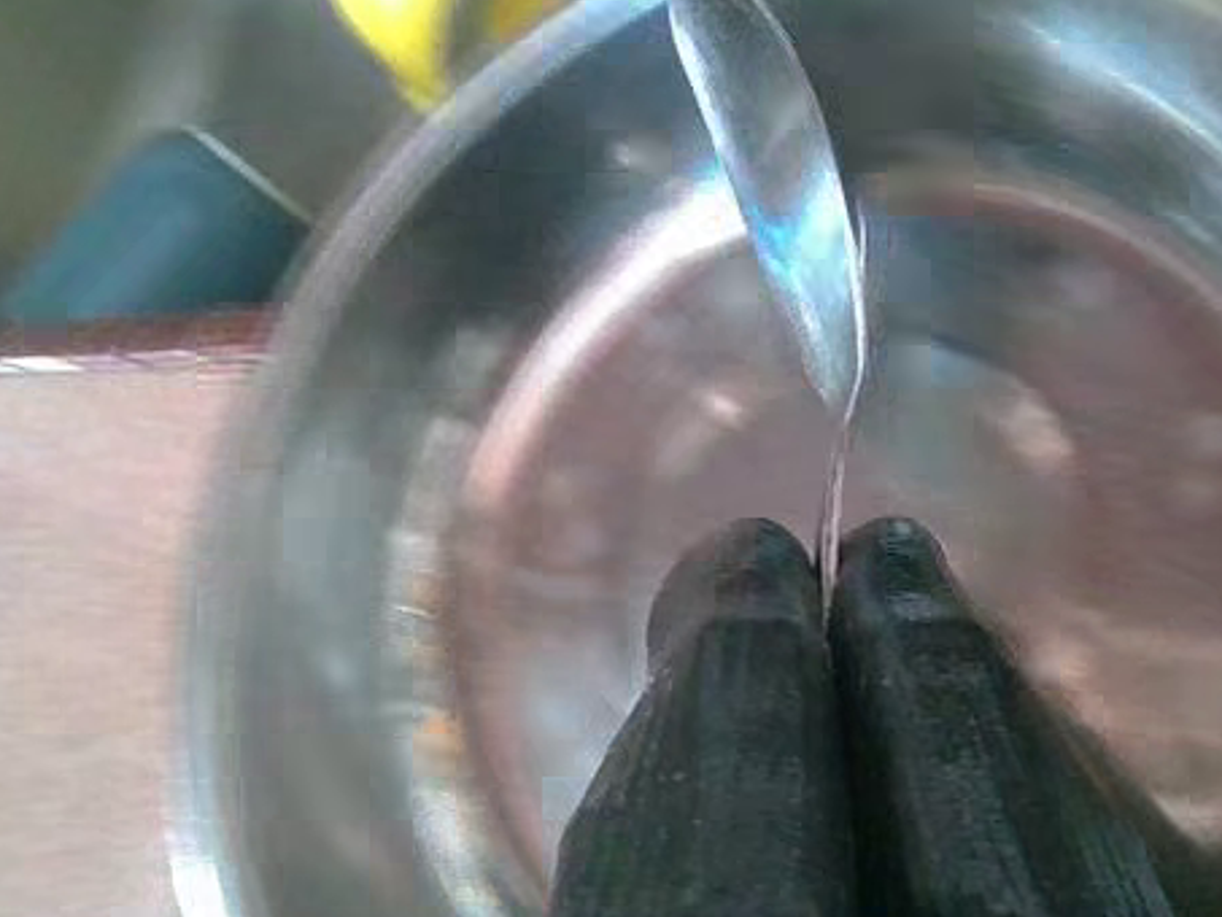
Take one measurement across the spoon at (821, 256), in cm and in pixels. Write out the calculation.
Actual span ≈ 1.2 cm
Edge pixels: (762, 274), (863, 245)
Span in pixels = √((863 − 762)² + (274 − 245)²) = 105 px
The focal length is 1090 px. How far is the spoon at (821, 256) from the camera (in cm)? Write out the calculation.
Distance = focal length × actual span / span in pixels = 1090 × 1.2 / 105 = 12.5 cm
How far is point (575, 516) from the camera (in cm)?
15.6
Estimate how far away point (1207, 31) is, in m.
0.123
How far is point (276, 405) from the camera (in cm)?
14.3
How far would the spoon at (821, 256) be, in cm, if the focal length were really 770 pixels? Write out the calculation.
Distance = focal length × actual span / span in pixels = 770 × 1.2 / 105 = 8.8 cm
